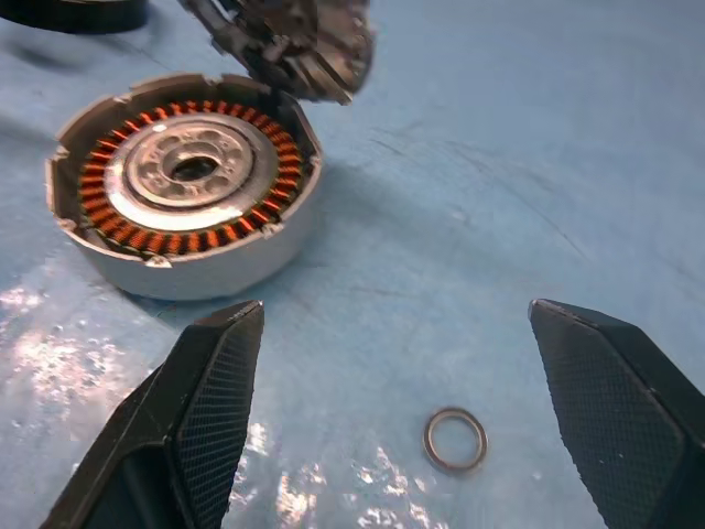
<question>What's the depth to the surface at (x=169, y=147)?</question>
<answer>17.5 cm.</answer>
<question>Which lies at the greater depth: the surface at (x=331, y=60) or the surface at (x=167, y=29)?</question>
<answer>The surface at (x=167, y=29).</answer>
<question>How much farther than the surface at (x=620, y=508) is the surface at (x=229, y=213) from the camera?</question>
<answer>8.9 cm.</answer>
<question>Depth of the surface at (x=218, y=111) from the viewer?</question>
<answer>18.7 cm.</answer>
<question>In this picture, how far from the camera is the surface at (x=697, y=276)?</question>
<answer>19.4 cm.</answer>
<question>How far off is the surface at (x=218, y=111) from the surface at (x=167, y=29)?</question>
<answer>13.3 cm.</answer>
